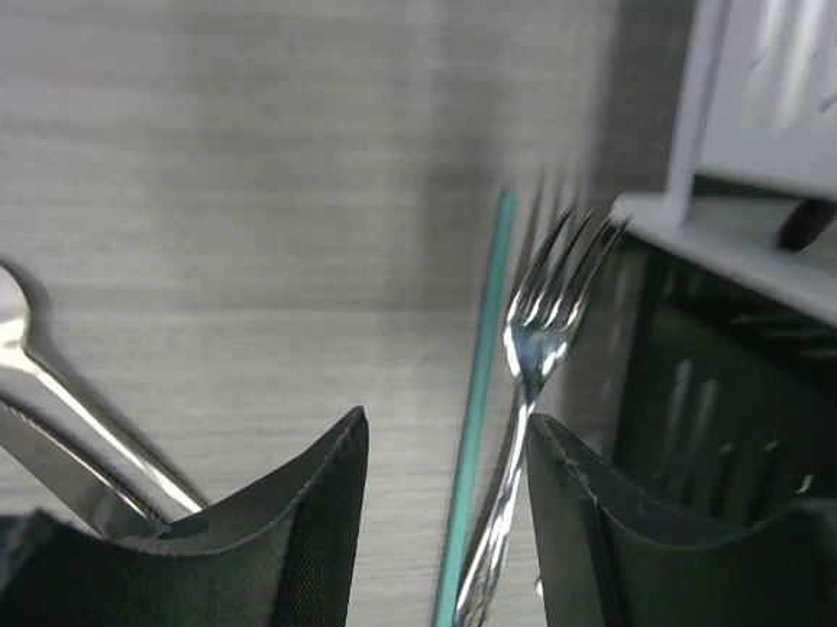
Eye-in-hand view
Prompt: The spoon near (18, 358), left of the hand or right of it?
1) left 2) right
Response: 1

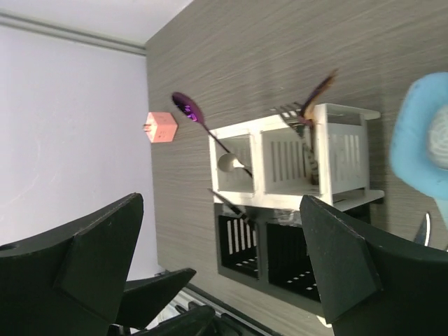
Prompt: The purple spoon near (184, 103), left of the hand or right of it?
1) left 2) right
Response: 1

